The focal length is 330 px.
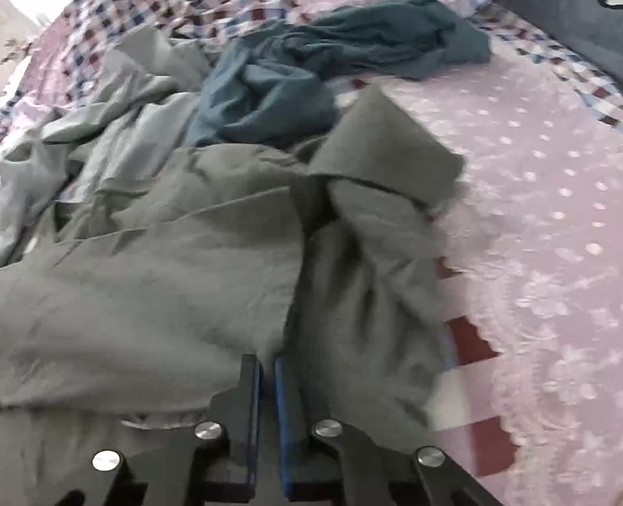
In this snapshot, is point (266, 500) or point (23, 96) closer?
point (266, 500)

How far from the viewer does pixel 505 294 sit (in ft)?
0.461

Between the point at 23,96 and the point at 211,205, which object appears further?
the point at 23,96

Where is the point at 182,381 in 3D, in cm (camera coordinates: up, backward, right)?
(-6.0, -13.8, -5.9)

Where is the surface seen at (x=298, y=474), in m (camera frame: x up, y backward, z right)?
(-0.050, -0.063, -0.001)

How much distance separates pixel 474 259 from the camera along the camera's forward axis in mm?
165

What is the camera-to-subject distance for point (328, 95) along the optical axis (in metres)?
0.280

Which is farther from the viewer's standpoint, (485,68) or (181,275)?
(485,68)

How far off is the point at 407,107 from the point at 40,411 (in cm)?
38.4

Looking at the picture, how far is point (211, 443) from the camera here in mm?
67

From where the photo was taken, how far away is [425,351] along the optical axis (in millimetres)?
130

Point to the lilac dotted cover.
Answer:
(569, 228)

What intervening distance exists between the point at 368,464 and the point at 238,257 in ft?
0.453

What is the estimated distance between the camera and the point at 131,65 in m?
0.431

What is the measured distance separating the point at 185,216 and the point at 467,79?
307 mm

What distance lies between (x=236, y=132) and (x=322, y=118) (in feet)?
0.245

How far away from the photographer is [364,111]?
0.599 feet

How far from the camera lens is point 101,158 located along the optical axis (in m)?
0.361
